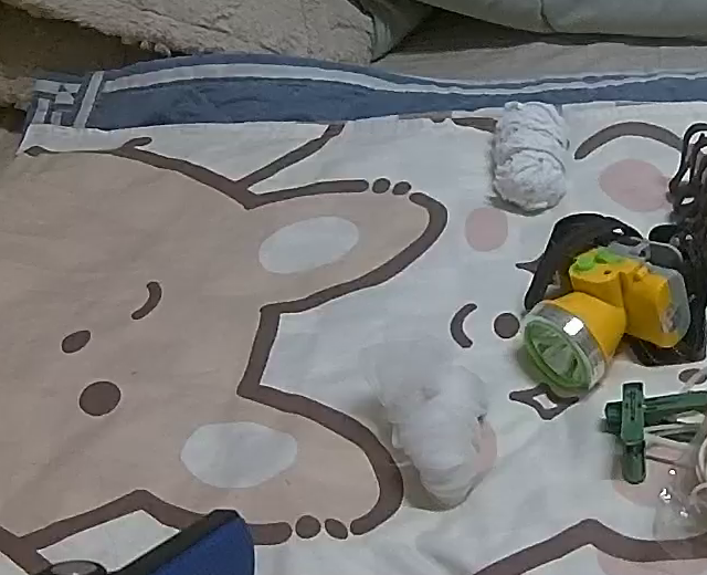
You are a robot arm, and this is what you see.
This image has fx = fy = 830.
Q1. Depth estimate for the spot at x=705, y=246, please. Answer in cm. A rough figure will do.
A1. roughly 45 centimeters

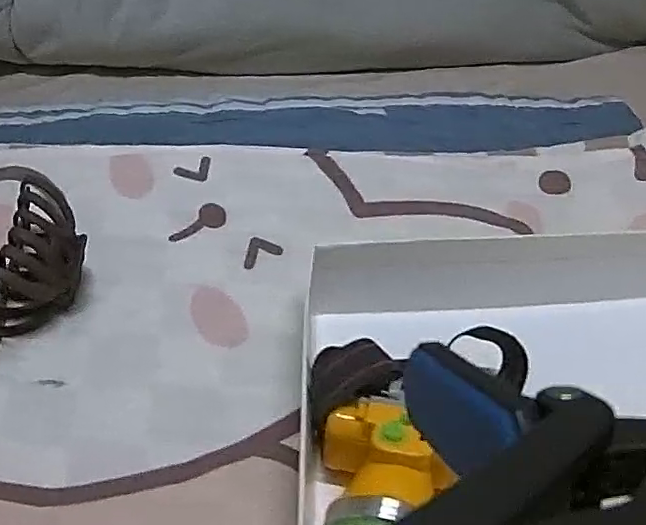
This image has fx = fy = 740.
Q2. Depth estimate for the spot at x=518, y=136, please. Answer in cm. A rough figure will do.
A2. roughly 57 centimeters

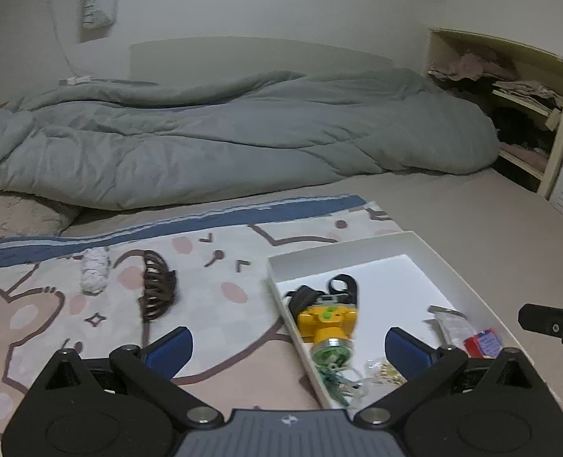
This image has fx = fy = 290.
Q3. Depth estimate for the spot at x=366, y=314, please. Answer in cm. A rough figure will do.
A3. roughly 39 centimeters

